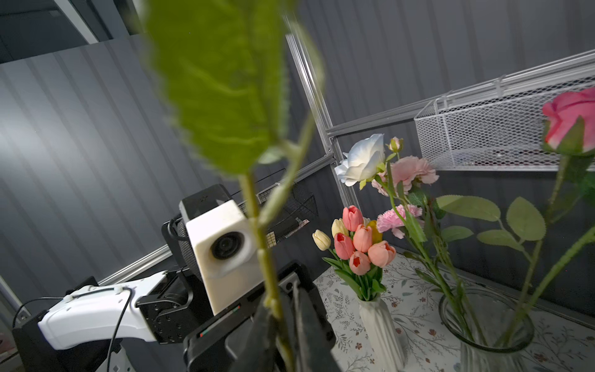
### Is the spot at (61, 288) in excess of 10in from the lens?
Yes.

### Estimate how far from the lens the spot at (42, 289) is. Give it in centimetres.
About 52.7cm.

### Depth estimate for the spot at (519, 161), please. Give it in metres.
About 0.321m.

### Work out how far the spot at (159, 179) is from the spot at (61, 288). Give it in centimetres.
About 34.8cm.

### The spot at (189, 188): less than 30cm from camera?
No.

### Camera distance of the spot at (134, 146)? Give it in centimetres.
About 59.5cm.

